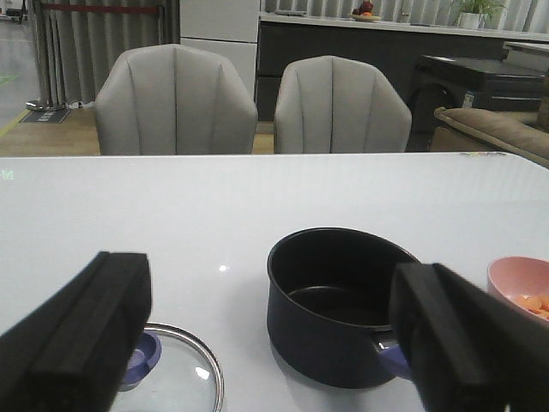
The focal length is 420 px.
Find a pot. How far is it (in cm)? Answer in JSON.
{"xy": [330, 274], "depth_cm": 53.1}
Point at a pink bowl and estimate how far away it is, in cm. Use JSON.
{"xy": [515, 276], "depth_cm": 54.9}
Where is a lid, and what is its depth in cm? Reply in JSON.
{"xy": [185, 379], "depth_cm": 40.4}
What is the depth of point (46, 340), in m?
0.072
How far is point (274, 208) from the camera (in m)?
0.746
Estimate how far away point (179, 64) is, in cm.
134.2
